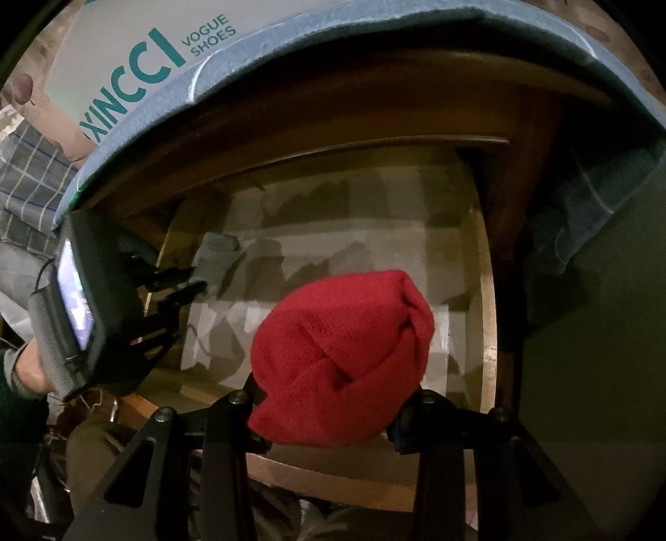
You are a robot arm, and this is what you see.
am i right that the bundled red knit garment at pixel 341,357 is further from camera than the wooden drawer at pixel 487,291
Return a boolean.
false

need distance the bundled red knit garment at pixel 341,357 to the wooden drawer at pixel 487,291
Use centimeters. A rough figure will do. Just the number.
13

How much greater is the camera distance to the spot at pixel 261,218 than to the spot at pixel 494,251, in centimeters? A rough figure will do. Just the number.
11

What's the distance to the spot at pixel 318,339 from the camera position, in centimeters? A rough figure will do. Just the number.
7

